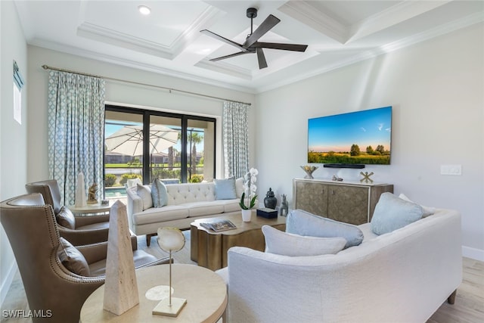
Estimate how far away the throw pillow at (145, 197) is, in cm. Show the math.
Opposite edges: (141, 184), (145, 210)
Real span ≈ 39.3 cm
Span in the image = √((145 - 141)² + (210 - 184)²) = 26 px
Focal length ≈ 250 px
Distance from the camera = focal length · real span / span in the image = 250 · 39.3 / 26 = 377.9 cm
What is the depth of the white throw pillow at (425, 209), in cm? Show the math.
Opposite edges: (398, 196), (434, 212)
Real span ≈ 31.1 cm
Span in the image = √((434 - 398)² + (212 - 196)²) = 39 px
Distance from the camera = focal length · real span / span in the image = 250 · 31.1 / 39 = 199.4 cm
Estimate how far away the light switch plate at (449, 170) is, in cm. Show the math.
Opposite edges: (440, 170), (462, 170)
Real span ≈ 27.5 cm
Span in the image = 462 - 440 = 22 px
Distance from the camera = focal length · real span / span in the image = 250 · 27.5 / 22 = 312.5 cm
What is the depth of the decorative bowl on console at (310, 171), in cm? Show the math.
Opposite edges: (300, 167), (318, 167)
Real span ≈ 33.2 cm
Span in the image = 318 - 300 = 18 px
Distance from the camera = focal length · real span / span in the image = 250 · 33.2 / 18 = 461.1 cm
